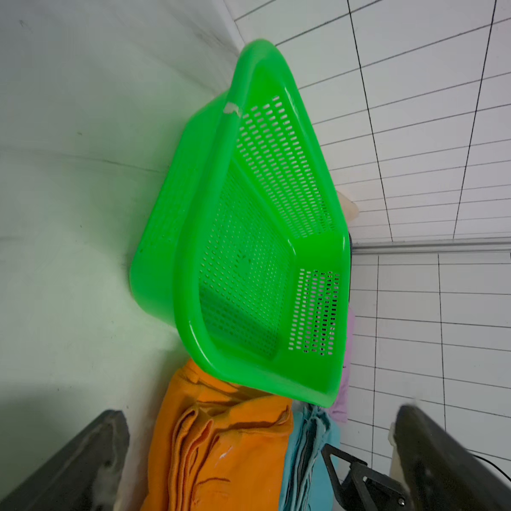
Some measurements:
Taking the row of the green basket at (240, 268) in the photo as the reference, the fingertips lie below it.
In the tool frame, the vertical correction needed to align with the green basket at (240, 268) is 0.10 metres down.
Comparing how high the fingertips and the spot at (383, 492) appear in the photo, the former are higher.
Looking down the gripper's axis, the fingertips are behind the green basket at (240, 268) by 0.27 metres.
